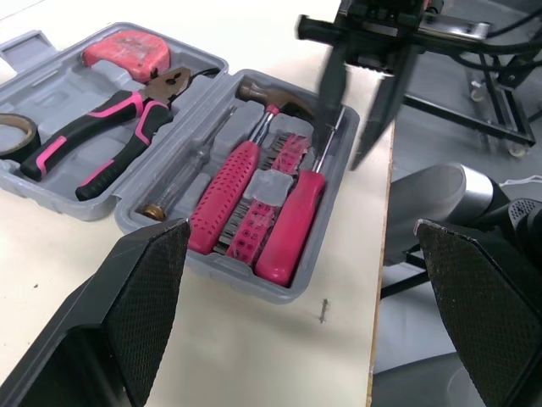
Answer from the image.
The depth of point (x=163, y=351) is 7.8 centimeters.
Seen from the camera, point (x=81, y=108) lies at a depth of 24.3 centimeters.
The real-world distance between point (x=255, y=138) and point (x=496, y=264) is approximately 21.1 centimeters.
